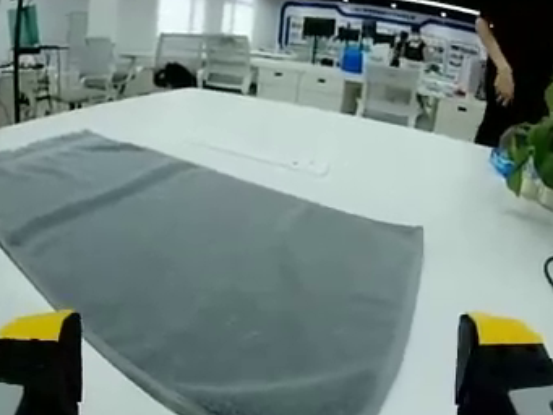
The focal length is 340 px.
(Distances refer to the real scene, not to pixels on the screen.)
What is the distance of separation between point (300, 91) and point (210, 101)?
1.955m

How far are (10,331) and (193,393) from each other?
6.69 inches

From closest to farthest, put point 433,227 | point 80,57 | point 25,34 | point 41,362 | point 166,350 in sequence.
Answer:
point 41,362 → point 166,350 → point 433,227 → point 25,34 → point 80,57

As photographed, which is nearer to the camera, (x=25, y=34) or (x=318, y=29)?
(x=25, y=34)

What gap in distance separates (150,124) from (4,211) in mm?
507

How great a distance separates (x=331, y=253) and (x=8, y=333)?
0.350 metres

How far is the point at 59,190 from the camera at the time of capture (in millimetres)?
438

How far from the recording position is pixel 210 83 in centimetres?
310.2

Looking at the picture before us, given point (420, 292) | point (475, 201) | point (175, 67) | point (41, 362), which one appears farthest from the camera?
point (175, 67)

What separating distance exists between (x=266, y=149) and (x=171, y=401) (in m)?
0.575

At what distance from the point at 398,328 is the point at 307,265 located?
0.399ft

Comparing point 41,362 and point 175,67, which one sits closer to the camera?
point 41,362

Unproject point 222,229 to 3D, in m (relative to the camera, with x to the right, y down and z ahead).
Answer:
(-0.065, 0.027, 0.415)

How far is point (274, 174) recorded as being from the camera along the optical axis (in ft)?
1.950

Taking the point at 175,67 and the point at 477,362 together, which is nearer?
the point at 477,362

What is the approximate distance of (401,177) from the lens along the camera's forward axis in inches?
25.45

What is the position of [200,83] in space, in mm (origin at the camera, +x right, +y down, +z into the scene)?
(-671, -1091, 2836)

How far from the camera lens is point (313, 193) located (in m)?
0.542

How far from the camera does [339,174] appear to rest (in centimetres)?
62.9

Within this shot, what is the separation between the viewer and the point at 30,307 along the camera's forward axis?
24.1 centimetres

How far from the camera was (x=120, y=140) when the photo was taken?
0.674 metres

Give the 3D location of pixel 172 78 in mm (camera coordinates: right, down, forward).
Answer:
(-918, -1133, 2786)

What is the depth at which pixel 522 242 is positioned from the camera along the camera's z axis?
445 mm
